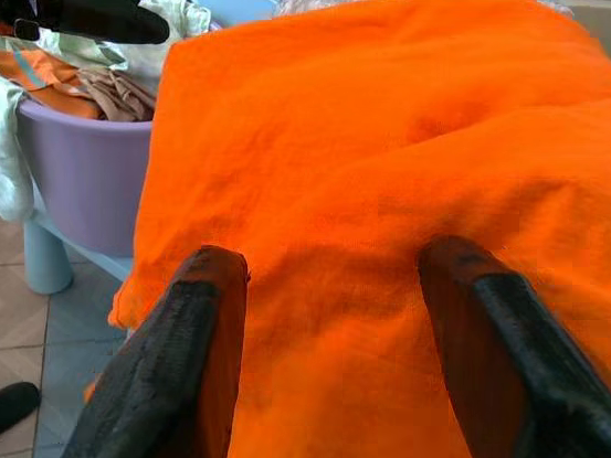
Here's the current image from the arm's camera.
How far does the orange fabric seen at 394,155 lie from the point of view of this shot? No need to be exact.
11 centimeters
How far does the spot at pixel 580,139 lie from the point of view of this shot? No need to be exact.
10 centimeters
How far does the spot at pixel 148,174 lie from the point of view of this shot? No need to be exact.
15 centimeters
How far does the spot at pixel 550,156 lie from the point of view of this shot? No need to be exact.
10 centimeters
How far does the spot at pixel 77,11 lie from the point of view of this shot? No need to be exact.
29 centimeters
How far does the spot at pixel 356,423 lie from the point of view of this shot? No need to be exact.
10 centimeters
